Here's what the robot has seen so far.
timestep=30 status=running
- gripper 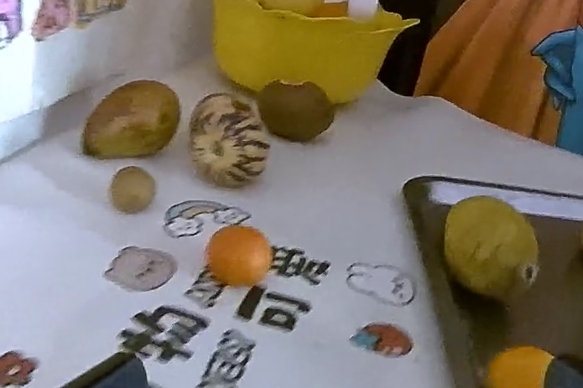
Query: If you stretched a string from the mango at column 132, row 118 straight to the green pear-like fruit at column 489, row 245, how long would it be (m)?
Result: It's about 0.239 m.
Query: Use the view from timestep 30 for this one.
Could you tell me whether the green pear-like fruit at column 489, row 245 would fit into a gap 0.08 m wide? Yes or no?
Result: yes
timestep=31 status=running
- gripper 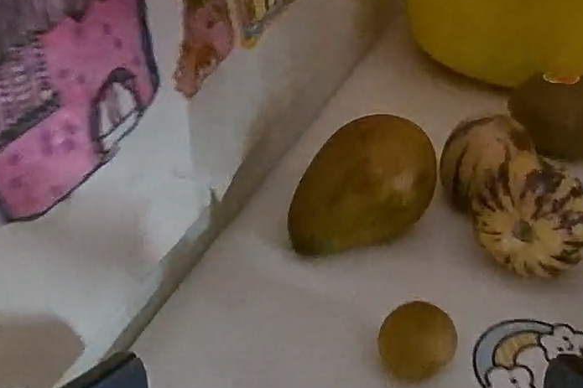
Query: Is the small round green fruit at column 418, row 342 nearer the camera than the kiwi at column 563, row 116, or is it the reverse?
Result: It looks like the small round green fruit is nearer.
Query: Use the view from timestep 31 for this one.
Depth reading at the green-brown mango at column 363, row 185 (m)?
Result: 0.247 m, roughly.
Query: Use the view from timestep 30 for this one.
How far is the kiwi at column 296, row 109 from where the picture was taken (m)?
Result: Approximately 0.493 m.
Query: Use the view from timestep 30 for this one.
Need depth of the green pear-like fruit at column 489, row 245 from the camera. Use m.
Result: I'd estimate 0.330 m.
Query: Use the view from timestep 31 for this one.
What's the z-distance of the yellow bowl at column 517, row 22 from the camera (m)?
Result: I'd say 0.361 m.
